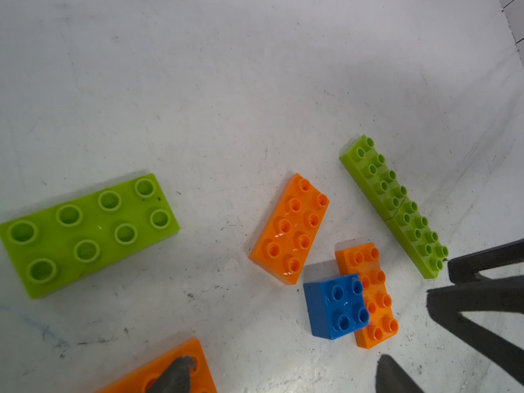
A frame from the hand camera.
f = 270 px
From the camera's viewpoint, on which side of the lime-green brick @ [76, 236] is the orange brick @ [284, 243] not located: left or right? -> Left.
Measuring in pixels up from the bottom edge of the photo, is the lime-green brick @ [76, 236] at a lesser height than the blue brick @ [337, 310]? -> No.
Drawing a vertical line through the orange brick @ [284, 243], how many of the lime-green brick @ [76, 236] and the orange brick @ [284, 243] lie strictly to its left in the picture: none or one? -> One.
